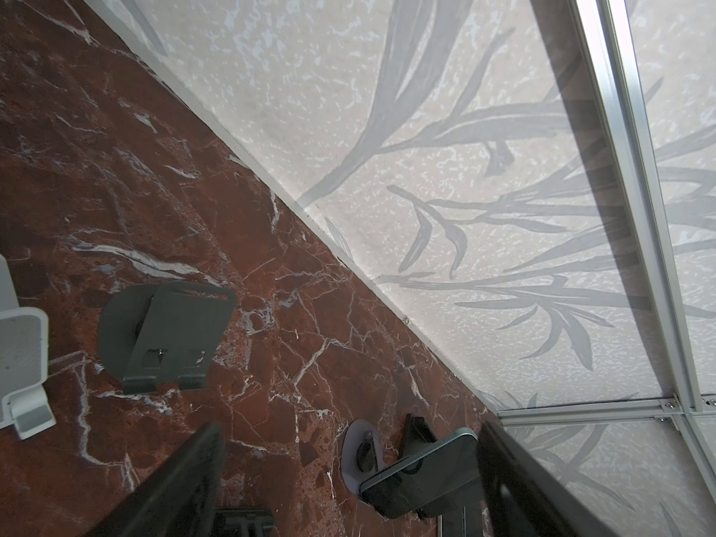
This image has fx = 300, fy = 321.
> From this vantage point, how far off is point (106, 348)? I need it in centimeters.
23.7 cm
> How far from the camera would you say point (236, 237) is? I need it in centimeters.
36.3 cm
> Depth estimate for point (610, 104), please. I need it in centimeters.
30.1 cm
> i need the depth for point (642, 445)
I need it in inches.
26.9 in
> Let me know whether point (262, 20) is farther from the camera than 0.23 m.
yes
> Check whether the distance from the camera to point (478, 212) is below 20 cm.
no
